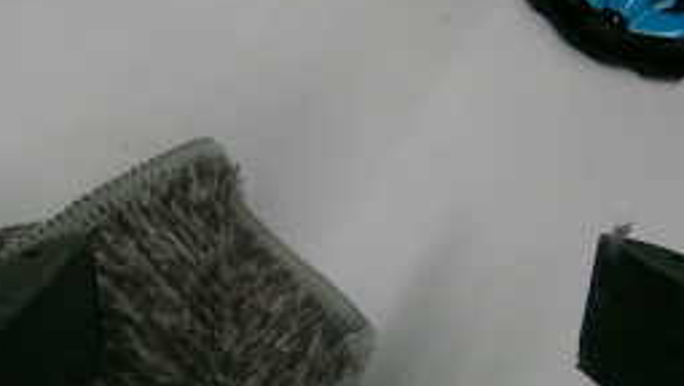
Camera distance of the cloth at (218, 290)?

roughly 115 mm

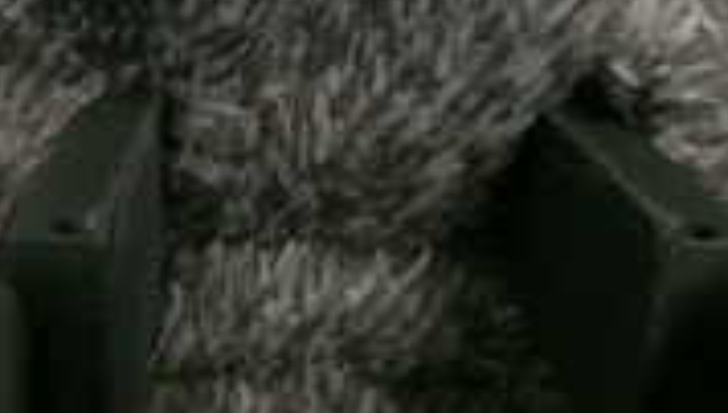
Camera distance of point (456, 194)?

roughly 96 mm

